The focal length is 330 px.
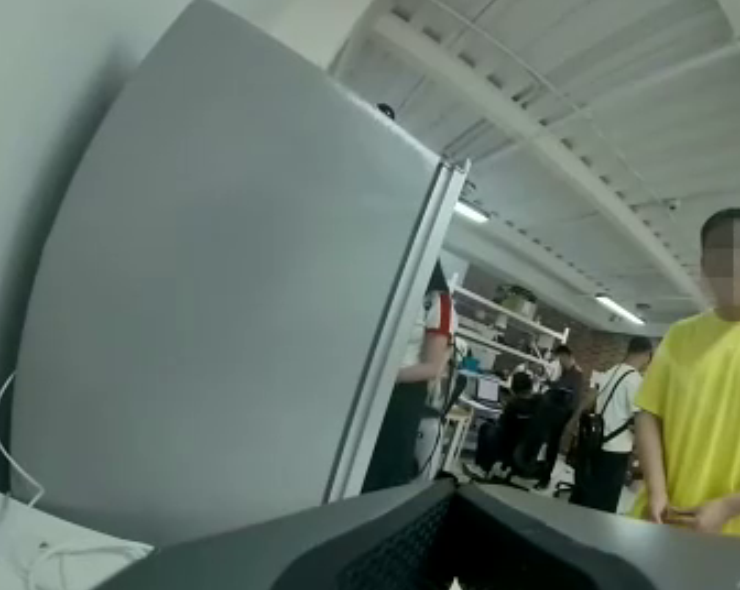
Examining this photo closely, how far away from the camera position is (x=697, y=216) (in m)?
1.90

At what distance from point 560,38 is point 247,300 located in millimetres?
1998

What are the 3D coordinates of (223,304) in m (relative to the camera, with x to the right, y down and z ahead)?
(-0.203, 0.013, 0.464)

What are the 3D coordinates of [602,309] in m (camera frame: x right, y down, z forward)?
(3.286, 0.187, 3.998)

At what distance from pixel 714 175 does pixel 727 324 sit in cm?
189.4

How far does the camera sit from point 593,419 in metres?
1.77

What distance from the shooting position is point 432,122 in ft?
8.55

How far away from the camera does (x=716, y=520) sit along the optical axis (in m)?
0.37

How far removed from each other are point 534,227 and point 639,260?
52.36 inches

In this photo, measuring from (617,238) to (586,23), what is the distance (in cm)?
242.8

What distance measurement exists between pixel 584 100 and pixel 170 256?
2281 mm

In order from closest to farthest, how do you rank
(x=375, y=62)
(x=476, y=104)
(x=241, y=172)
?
(x=241, y=172), (x=476, y=104), (x=375, y=62)

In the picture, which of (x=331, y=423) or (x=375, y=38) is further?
(x=375, y=38)

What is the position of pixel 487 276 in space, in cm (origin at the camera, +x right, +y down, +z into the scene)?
(162.0, -27.3, 442.4)

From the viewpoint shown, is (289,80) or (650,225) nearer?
(289,80)

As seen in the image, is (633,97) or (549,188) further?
(549,188)

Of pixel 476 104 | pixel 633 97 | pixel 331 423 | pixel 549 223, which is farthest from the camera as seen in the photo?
pixel 549 223

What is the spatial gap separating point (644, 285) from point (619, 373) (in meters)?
2.65

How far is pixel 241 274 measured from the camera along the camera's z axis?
1.545ft

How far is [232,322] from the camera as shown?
0.47 m

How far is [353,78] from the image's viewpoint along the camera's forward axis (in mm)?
2480

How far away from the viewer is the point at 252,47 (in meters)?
0.43

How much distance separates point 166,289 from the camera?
0.43m
